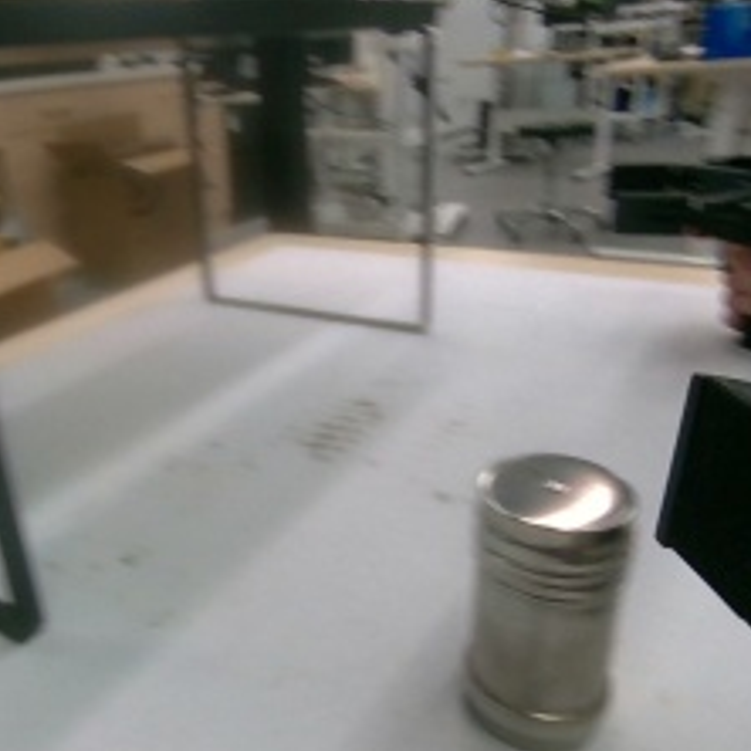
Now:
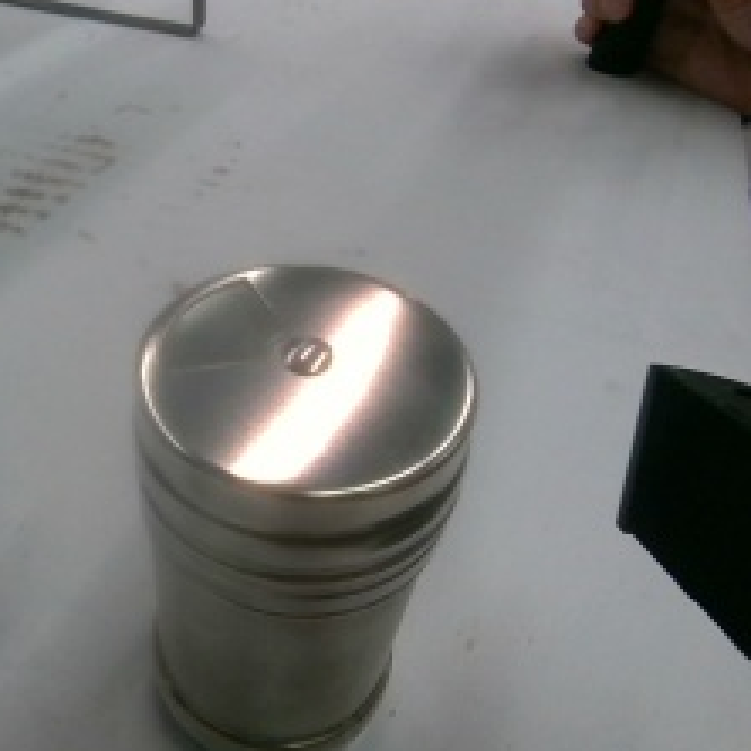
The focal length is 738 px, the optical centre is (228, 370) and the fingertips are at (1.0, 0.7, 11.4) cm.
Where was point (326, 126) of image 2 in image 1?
[530, 393]
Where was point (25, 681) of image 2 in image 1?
[385, 696]
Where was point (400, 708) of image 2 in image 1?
[623, 730]
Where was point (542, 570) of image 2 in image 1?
[714, 666]
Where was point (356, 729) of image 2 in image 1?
[594, 726]
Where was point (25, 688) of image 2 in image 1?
[385, 699]
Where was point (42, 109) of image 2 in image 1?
[325, 383]
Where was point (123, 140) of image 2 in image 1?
[385, 403]
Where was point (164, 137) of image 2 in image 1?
[413, 400]
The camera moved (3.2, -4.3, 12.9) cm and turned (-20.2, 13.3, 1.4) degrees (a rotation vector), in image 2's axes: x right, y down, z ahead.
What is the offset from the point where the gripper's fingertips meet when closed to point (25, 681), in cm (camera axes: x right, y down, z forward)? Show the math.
Same point in image 1: (385, 696)
Lens distortion: small
Corrected for the turn = (385, 696) rotated by (20.2, -13.3, -1.4) degrees = (208, 411)
Disparity in y = 411 - 681 = -270 px
Pixels from centre = 411 - 370 = 41 px
Depth = (focal length * move down - pixels from centre * move ahead) / disparity = (738 * (-4.3) - 41 * 12.9) / (-270) = (-3173.4 - 528.9) / (-270) = -3702.3 / (-270) = 13.7 cm
Right of the camera = (x - centre x) * depth / focal length = (25 - 228) * 13.7 / 738 = -3.8 cm
Down from the camera = (y - centre y) * depth / focal length = (681 - 370) * 13.7 / 738 = 5.8 cm
From the fingertips = (right, down, depth) - fingertips = (-3.8, 5.8, 13.7) - (1.0, 0.7, 11.4) = (-4.8, 5.1, 2.3) cm
Would the fingertips close on that exact spot? no
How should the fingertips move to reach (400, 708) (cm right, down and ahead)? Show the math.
Same point in image 1: (623, 730)
Lens distortion: small
Corrected for the turn = (623, 730) rotated by (20.2, -13.3, -1.4) degrees = (402, 422)
Disparity in y = 422 - 708 = -286 px
Pixels from centre = 422 - 370 = 52 px
Depth = (focal length * move down - pixels from centre * move ahead) / disparity = (738 * (-4.3) - 52 * 12.9) / (-286) = (-3173.4 - 670.8) / (-286) = -3844.2 / (-286) = 13.4 cm
Right of the camera = (x - centre x) * depth / focal length = (400 - 228) * 13.4 / 738 = 3.1 cm
Down from the camera = (y - centre y) * depth / focal length = (708 - 370) * 13.4 / 738 = 6.1 cm
From the fingertips = (right, down, depth) - fingertips = (3.1, 6.1, 13.4) - (1.0, 0.7, 11.4) = (2.1, 5.4, 2.0) cm
Would the fingertips close on that exact spot? no
